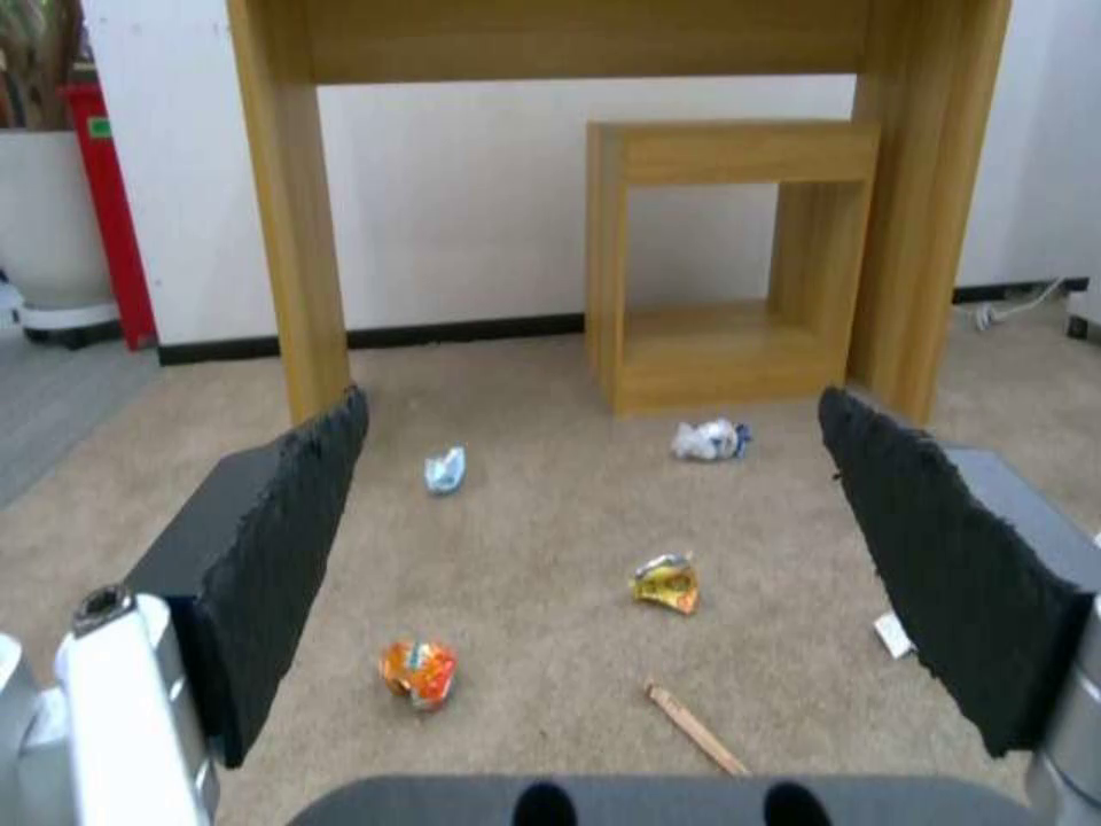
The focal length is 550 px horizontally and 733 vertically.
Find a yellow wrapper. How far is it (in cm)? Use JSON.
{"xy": [663, 581], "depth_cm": 79.5}
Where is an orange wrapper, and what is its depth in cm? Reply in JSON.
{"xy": [419, 669], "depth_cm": 68.0}
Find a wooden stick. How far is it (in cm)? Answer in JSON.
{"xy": [686, 721], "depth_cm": 64.4}
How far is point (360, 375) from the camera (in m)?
1.492
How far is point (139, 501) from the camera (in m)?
1.036
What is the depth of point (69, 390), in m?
1.455
